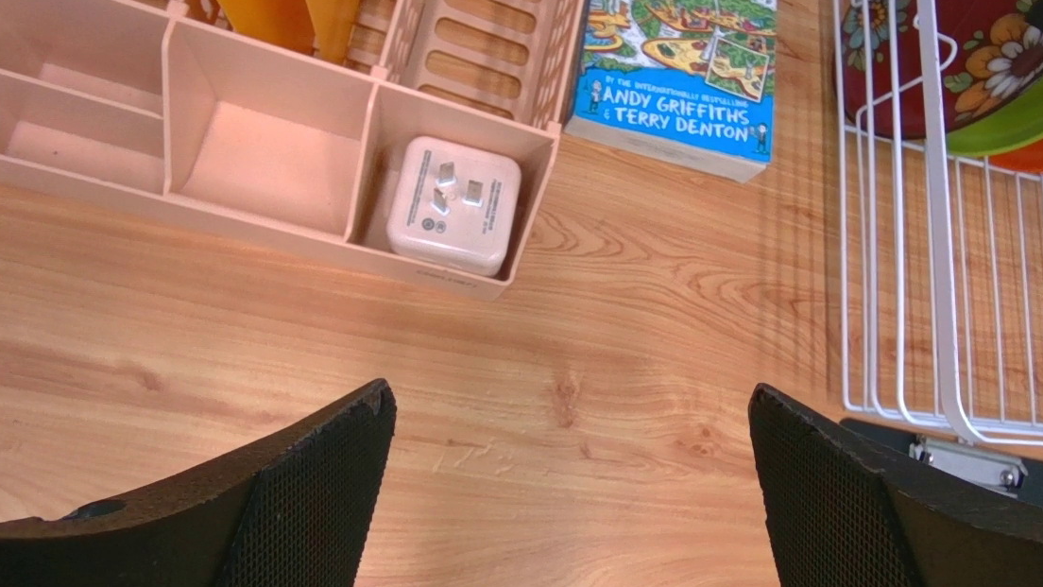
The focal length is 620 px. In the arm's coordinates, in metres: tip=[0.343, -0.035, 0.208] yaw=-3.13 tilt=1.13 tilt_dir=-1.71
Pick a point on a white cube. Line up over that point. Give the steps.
White cube: pixel (454, 206)
Where the gripper would land: (465, 431)
Error right in the picture ≈ -0.018 m
Error up in the picture ≈ 0.102 m
Picture right, in the arm's axes = (cos(yaw), sin(yaw)) = (cos(-3.13), sin(-3.13)) = (-1.000, -0.012)
Picture up, in the arm's axes = (-sin(yaw), cos(yaw)) = (0.012, -1.000)
Move = error right × picture right + error up × picture up = -0.018 × (-1.000, -0.012) + 0.102 × (0.012, -1.000) = (0.019, -0.102) m
Target = tip + move = (0.343, -0.035) + (0.019, -0.102) = (0.362, -0.137) m
Length of the move = √(0.019² + (-0.102)²) = 0.104 m
Lined up to begin with (within 0.02 m)? 0.104 ≥ 0.02, so no
